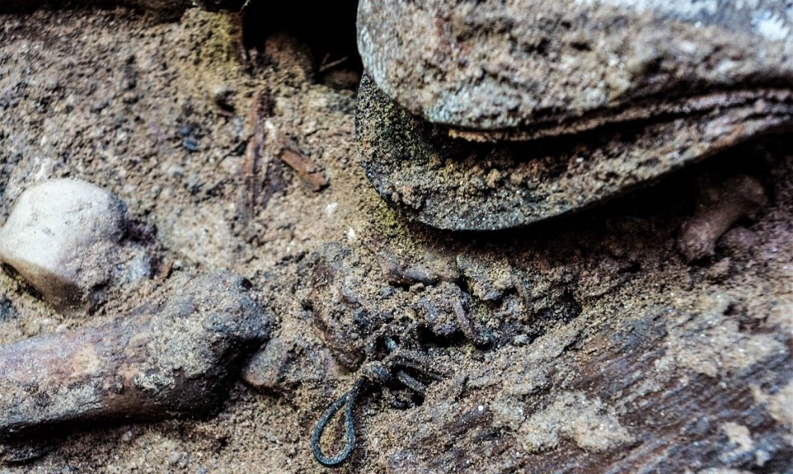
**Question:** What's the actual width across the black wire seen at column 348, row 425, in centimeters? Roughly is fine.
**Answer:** Approximately 2 cm.

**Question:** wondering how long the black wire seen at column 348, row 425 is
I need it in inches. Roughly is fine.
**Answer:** Approximately 2 in.

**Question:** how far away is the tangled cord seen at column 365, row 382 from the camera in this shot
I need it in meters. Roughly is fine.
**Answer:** Approximately 0.49 m.

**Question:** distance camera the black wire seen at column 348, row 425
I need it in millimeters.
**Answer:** Approximately 482 mm.

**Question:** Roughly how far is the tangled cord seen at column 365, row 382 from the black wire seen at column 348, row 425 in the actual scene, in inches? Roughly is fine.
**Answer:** Approximately 1 in.

